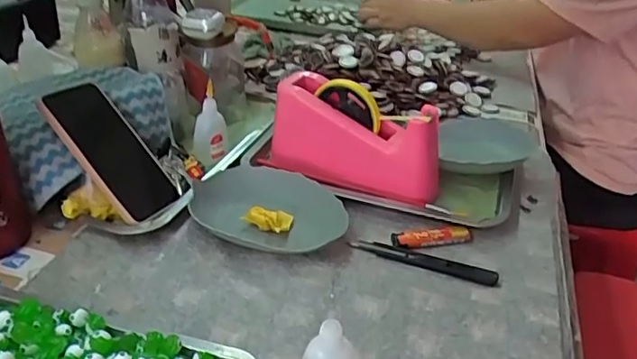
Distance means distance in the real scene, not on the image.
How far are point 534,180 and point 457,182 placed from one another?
0.097 meters

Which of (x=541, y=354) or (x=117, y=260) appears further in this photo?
(x=117, y=260)

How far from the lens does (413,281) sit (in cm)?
51.3

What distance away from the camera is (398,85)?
77.7 centimetres

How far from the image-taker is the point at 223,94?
727 mm

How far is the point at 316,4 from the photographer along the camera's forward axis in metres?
1.142

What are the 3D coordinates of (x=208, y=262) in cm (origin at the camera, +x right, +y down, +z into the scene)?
(-10.2, 7.8, 52.1)

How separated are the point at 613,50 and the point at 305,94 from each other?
1.722ft

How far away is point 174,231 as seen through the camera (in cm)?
55.3

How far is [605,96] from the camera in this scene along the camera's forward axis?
35.87 inches

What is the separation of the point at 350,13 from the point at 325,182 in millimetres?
602

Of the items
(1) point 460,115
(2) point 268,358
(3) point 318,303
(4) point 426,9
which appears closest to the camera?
(2) point 268,358

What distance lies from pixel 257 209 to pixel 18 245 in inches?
8.91

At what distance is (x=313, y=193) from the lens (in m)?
0.588

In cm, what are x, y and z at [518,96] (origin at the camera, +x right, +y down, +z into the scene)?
(30.8, -12.9, 86.1)

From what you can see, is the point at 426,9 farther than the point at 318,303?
Yes

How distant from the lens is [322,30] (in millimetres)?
1002

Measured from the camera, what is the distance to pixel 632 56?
85.5 centimetres

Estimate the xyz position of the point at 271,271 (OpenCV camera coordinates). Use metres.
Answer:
(-0.044, 0.085, 0.517)

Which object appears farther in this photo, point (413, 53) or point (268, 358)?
point (413, 53)

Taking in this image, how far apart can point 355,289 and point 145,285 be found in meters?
0.188

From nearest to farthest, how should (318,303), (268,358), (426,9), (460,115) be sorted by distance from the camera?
(268,358) < (318,303) < (460,115) < (426,9)

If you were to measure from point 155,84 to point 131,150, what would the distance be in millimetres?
85
